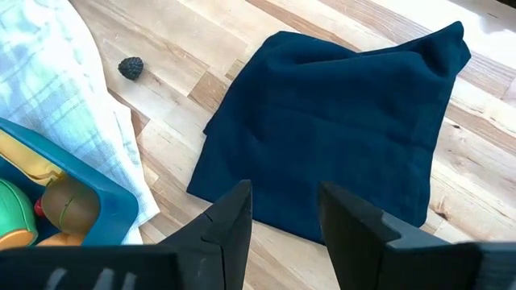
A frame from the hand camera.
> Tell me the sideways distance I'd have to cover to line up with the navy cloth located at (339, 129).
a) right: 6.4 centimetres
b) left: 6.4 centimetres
a
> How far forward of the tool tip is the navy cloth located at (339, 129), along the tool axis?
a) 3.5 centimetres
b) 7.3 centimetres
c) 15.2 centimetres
c
